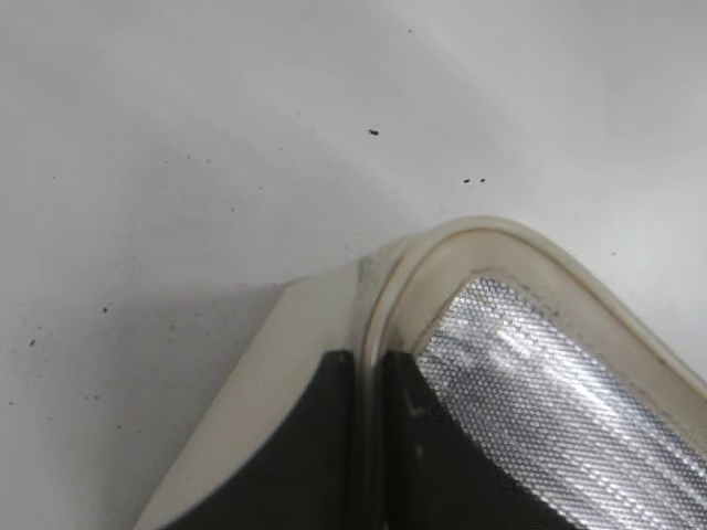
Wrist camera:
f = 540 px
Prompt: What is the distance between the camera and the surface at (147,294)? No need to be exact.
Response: 251 mm

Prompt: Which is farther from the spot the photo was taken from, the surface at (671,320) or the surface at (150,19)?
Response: the surface at (671,320)

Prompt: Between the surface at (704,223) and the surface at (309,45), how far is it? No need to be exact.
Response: 261 mm

